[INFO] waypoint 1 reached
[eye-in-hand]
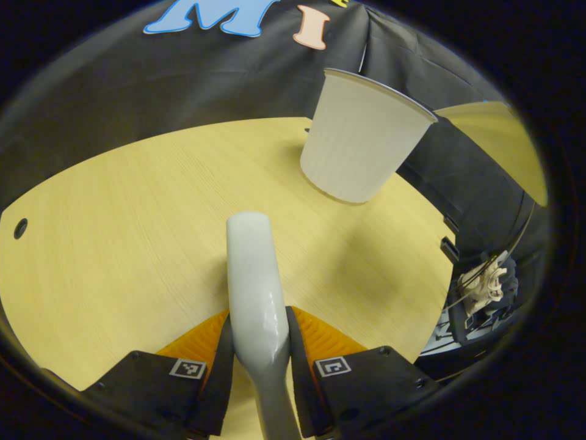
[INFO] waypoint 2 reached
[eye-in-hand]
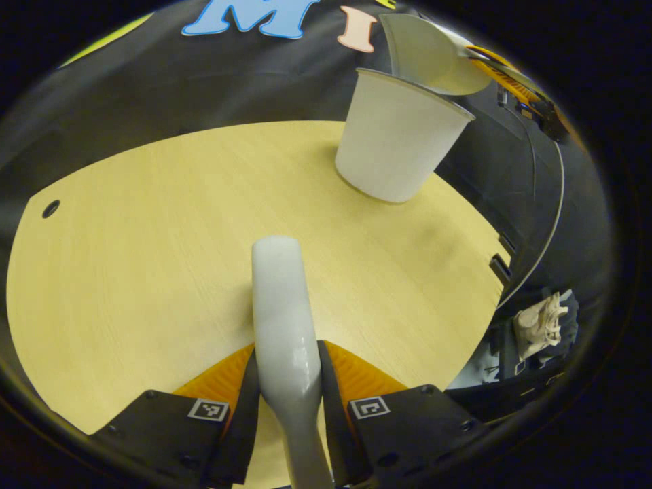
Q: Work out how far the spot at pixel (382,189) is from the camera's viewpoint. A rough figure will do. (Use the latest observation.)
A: about 36 centimetres
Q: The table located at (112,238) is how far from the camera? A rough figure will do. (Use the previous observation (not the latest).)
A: about 15 centimetres
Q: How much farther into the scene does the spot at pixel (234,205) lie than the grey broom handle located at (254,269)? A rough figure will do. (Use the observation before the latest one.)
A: about 12 centimetres
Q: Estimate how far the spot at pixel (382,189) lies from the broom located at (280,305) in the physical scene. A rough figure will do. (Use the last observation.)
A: about 31 centimetres
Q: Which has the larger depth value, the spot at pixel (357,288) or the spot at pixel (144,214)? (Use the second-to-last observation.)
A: the spot at pixel (357,288)
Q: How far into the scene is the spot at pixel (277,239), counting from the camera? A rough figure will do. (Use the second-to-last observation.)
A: about 23 centimetres
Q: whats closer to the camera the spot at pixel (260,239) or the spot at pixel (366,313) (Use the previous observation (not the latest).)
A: the spot at pixel (260,239)
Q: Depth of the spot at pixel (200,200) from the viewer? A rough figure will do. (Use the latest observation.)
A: about 26 centimetres
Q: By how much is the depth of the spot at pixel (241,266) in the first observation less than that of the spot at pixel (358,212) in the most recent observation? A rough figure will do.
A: 21 centimetres
